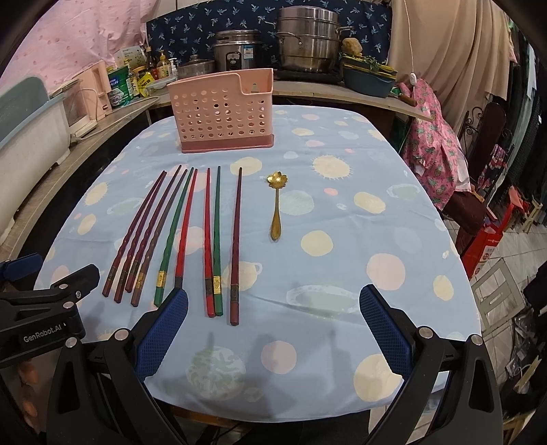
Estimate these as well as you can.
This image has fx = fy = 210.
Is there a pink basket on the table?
Yes, a pink basket is at the far end of the table.
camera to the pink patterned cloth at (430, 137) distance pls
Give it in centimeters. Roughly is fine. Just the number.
67
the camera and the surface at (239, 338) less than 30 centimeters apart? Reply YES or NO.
YES
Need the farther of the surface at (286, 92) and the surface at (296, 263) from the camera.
surface at (286, 92)
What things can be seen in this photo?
There is a table with a polka-dot cover, a pink basket, red, green and dark sticks, a small gold-colored spoon, metal pots, and black robot parts.
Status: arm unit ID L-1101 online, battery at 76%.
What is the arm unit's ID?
L-1101
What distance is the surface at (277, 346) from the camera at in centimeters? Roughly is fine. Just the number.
16
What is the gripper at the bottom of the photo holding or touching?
The gripper is open and does not appear to be holding anything.
